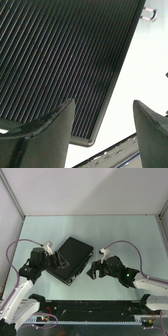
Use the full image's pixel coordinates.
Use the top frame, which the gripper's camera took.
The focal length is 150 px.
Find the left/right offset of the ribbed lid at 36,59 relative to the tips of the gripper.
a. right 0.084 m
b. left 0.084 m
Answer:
b. left 0.084 m
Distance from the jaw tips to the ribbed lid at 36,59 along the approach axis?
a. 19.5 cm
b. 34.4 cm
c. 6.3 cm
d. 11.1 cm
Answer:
c. 6.3 cm
